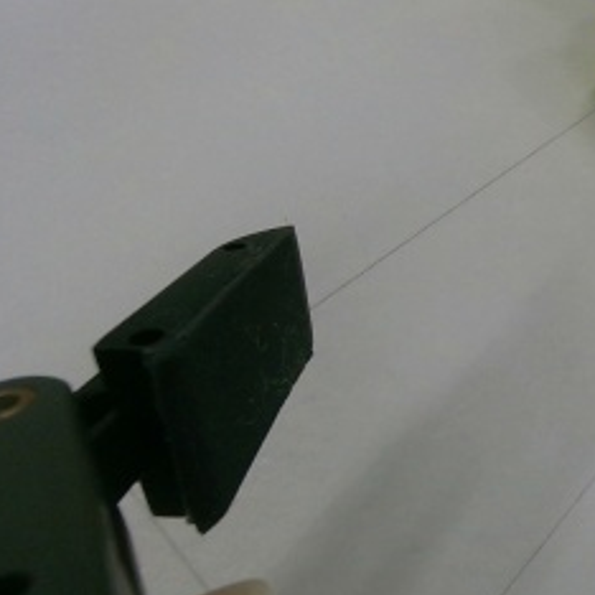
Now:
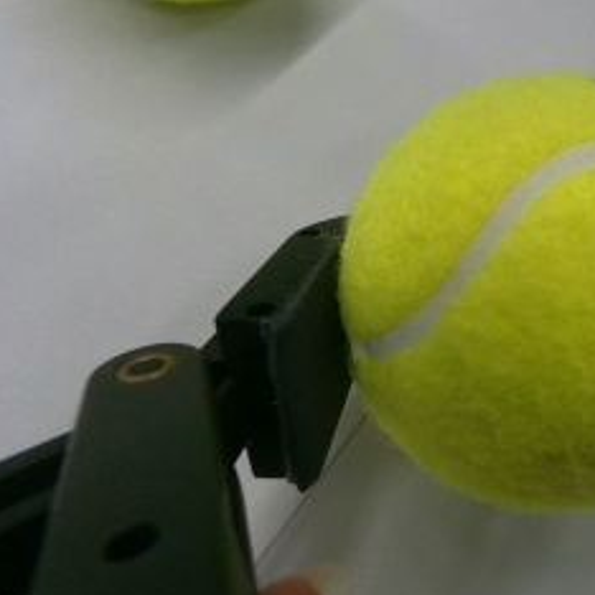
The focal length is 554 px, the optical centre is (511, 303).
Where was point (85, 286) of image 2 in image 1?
[477, 41]
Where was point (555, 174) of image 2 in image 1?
out of view
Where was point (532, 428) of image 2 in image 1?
out of view
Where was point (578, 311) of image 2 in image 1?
out of view
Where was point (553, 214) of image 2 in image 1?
out of view
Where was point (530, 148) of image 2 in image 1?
out of view
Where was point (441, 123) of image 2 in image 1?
out of view
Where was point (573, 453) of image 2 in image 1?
out of view
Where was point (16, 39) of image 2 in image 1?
out of view
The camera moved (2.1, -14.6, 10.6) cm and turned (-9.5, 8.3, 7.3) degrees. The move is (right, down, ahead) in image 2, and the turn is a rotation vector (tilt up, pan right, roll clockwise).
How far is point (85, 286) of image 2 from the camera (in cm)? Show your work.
Same point in image 1: (477, 41)
Lens distortion: small
Corrected for the turn = (477, 41) rotated by (9.5, -8.3, -7.3) degrees = (343, -78)
Shift in y = -78 − 286 = -364 px
Pixels from centre = -78 − 303 = -381 px
Depth = (focal length × move down − pixels from centre × move ahead) ÷ shift = (554 × (-14.6) − (-381) × 10.6) ÷ (-364) = (-8088.4 − (-4038.6)) ÷ (-364) = -4049.8 ÷ (-364) = 11.1 cm
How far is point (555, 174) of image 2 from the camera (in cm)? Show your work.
Same point in image 1: out of view, so can't triangulate
Estimated depth ≈ 6.6 cm
